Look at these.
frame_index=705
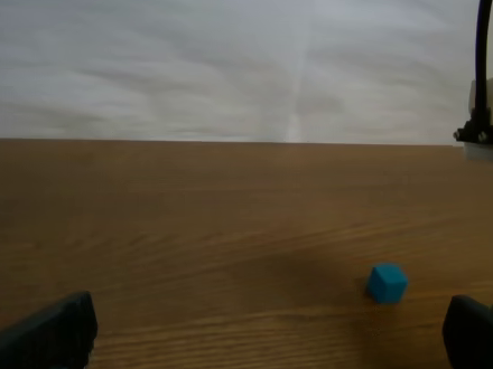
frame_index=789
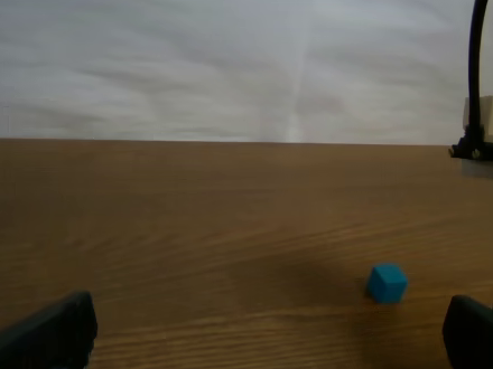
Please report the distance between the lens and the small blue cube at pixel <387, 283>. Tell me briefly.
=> Maybe 348 millimetres.
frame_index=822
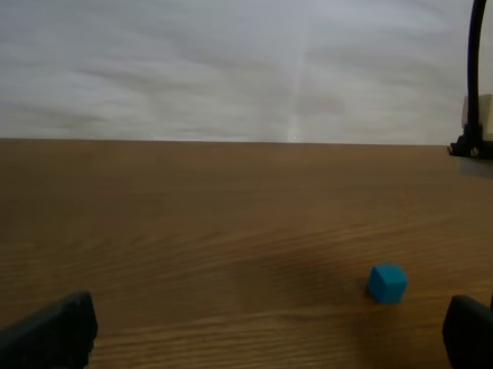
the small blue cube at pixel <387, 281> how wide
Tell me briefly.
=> 39 millimetres
